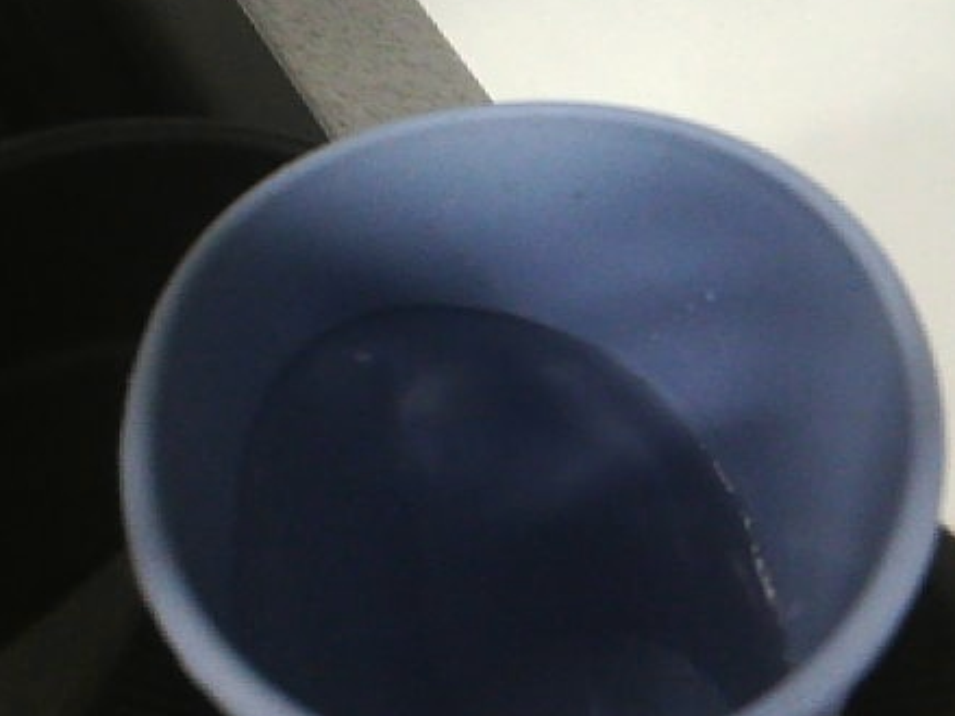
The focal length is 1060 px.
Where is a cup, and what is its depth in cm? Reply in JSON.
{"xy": [512, 386], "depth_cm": 14.4}
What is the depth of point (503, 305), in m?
0.14
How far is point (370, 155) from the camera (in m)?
0.12
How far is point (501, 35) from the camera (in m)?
0.52
